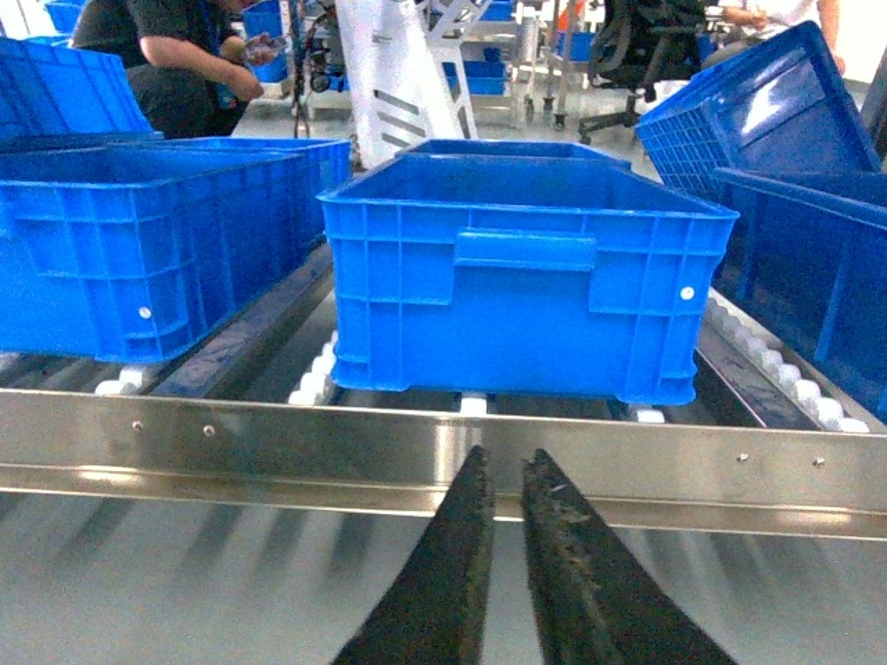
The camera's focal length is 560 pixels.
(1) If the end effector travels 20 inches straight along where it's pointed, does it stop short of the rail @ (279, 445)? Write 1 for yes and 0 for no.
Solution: 0
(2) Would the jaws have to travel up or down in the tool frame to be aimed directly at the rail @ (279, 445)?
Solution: down
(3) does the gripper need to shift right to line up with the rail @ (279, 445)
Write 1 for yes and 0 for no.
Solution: 0
